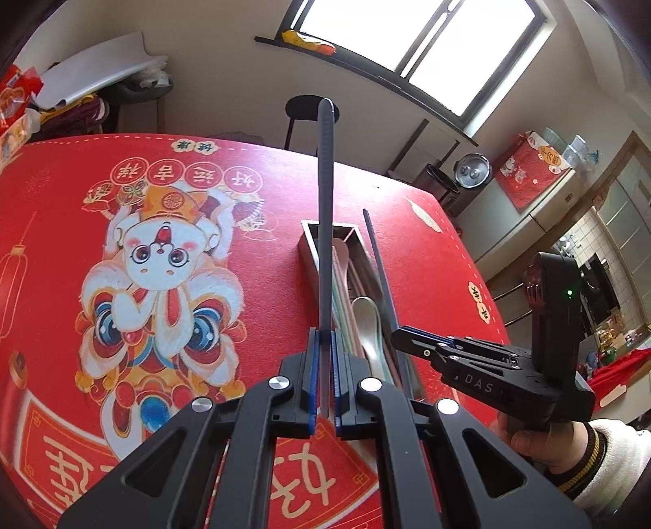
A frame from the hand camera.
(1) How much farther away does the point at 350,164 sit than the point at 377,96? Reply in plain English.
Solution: Relative to the point at 377,96, the point at 350,164 is further back by 39.2 centimeters.
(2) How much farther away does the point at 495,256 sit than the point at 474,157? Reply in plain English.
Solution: Relative to the point at 474,157, the point at 495,256 is further back by 30.2 centimeters.
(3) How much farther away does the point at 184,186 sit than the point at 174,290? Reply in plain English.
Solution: Relative to the point at 174,290, the point at 184,186 is further back by 9.3 centimeters.
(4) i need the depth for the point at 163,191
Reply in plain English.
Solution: The camera sees the point at 163,191 at a depth of 32.8 centimeters.
